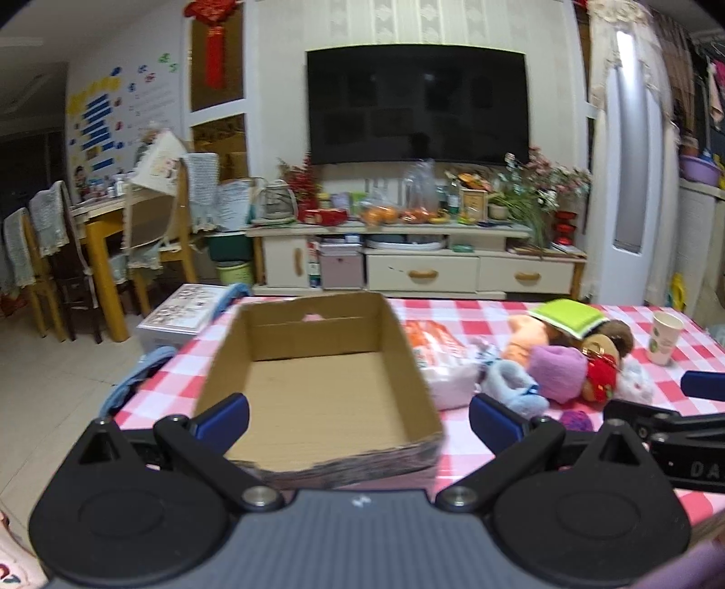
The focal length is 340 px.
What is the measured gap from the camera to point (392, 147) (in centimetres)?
153.2

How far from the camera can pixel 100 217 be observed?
1212 mm

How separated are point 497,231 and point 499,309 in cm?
93.7

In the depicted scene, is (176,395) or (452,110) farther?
(452,110)

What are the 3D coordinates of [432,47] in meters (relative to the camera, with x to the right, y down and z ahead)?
(0.359, -1.358, 1.277)

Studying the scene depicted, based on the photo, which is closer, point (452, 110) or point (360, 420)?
point (360, 420)

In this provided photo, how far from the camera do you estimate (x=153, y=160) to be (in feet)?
4.058

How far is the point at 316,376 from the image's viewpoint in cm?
45.7

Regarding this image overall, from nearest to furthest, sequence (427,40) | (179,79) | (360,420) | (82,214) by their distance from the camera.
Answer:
1. (360,420)
2. (82,214)
3. (427,40)
4. (179,79)

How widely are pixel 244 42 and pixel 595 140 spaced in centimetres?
197.2

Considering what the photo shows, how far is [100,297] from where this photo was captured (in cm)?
132.1

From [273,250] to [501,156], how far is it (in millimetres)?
1238

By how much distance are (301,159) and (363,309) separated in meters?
1.487

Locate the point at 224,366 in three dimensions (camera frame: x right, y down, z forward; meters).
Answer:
(-0.153, 0.055, 0.356)

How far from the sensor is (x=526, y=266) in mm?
1443

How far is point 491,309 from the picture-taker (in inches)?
25.00

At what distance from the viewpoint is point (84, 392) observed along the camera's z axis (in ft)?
3.455

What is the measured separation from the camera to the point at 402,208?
60.76 inches

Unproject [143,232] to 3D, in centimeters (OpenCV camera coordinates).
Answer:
(-109.1, -42.8, 140.9)

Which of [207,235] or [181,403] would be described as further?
[207,235]

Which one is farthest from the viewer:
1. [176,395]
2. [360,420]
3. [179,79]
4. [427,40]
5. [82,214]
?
[179,79]

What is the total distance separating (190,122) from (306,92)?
0.794 m

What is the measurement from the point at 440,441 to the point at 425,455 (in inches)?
0.58
